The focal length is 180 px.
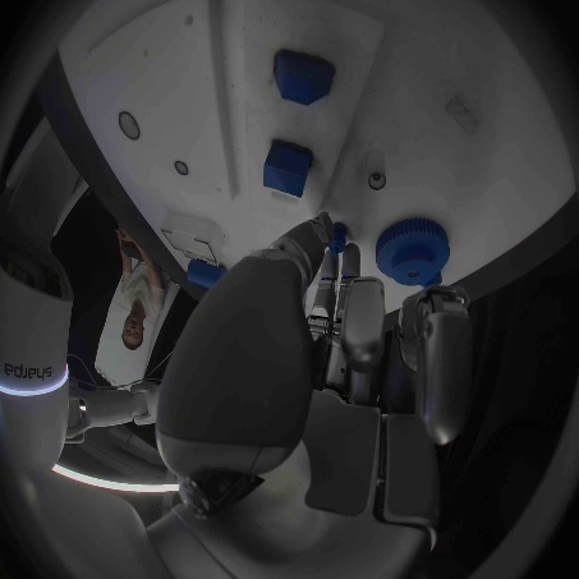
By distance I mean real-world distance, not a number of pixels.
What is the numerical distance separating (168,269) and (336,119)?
47.0 centimetres

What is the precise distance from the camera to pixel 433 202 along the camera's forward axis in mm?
86

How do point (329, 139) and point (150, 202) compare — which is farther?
point (150, 202)

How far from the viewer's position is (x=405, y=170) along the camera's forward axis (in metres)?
0.079

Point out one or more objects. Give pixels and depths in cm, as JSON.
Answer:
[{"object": "blue gear", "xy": [412, 249], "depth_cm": 10.8}, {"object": "small blue peg", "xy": [339, 235], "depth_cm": 13.0}]

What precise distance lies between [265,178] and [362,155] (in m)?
0.055

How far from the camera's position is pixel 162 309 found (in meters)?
1.263

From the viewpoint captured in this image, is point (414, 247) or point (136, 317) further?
point (136, 317)

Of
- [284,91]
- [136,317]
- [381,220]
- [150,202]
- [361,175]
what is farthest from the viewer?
[136,317]

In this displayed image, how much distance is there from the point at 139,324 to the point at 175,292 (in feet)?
1.253

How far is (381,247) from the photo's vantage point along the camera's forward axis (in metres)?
0.125

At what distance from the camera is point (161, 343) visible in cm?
120.5

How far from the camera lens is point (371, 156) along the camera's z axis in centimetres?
8.0

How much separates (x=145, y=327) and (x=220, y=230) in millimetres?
1517

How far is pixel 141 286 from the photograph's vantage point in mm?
1071

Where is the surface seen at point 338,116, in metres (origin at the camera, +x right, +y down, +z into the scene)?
(0.022, -0.063, 0.063)

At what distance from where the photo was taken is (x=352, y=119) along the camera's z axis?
0.062 meters

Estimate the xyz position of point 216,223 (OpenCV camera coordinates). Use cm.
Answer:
(-7.8, -5.7, 17.4)
